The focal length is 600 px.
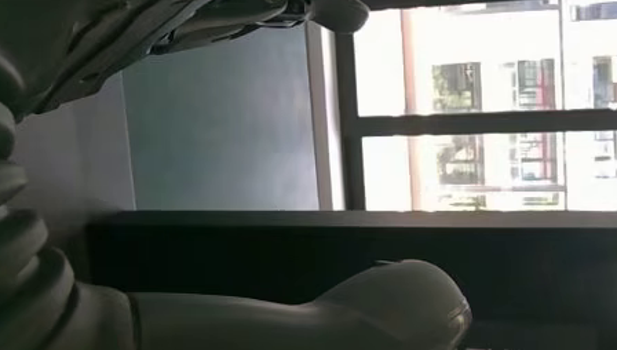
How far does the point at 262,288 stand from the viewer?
0.333 metres

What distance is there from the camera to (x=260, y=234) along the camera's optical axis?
0.332 m

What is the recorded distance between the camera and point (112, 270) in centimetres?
37.0

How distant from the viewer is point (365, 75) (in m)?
1.931

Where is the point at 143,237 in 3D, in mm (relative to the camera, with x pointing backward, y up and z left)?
(-361, -35, 90)

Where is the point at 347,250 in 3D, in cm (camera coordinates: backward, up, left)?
(-31.1, -3.8, -2.1)

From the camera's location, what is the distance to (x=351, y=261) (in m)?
0.310

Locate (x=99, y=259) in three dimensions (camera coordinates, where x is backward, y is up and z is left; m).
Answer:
(-0.374, -0.048, 0.118)

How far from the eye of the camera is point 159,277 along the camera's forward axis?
1.176ft

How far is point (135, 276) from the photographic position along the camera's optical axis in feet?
1.195

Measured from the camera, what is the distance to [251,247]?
1.096 ft

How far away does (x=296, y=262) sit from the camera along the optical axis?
0.324 meters
